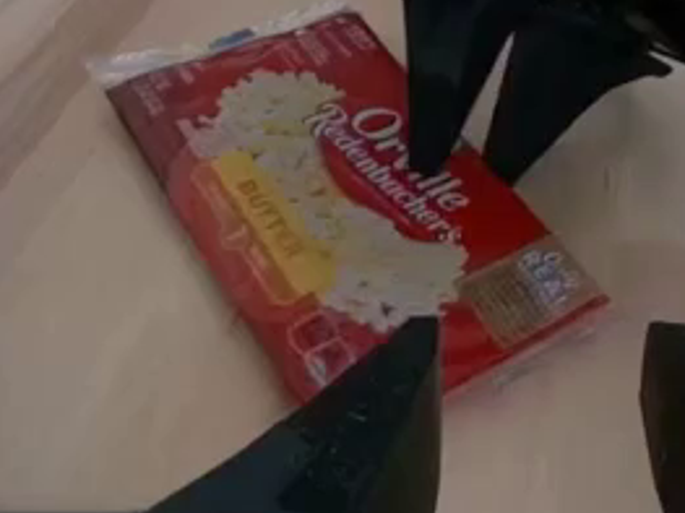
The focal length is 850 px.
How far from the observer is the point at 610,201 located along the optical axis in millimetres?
309

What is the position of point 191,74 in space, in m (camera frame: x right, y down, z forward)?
(-0.053, -0.065, 0.311)

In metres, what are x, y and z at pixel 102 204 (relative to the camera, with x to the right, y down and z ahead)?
(-0.077, -0.018, 0.294)

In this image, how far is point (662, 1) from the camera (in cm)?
28.2

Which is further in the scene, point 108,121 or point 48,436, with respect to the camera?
point 108,121

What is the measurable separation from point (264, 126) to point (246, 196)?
0.031 m

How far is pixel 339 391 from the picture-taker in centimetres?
8.4

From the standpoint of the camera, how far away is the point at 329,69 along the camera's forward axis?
1.037 ft

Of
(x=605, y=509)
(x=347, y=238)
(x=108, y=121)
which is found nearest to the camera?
(x=605, y=509)

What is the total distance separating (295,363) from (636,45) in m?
0.157

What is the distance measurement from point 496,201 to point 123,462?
0.456 ft

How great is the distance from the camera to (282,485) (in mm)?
66

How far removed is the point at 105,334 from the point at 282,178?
73 millimetres

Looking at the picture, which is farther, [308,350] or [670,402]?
[308,350]

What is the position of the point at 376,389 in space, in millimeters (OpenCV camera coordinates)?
(4, 13, 83)

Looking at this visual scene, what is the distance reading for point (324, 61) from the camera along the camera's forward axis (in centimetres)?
31.9

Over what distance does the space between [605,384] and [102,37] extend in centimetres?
23.0

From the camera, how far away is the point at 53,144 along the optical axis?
307mm

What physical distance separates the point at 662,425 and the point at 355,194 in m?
0.198

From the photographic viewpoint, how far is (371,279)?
0.871ft

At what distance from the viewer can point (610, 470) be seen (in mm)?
249

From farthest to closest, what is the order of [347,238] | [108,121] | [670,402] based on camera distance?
1. [108,121]
2. [347,238]
3. [670,402]
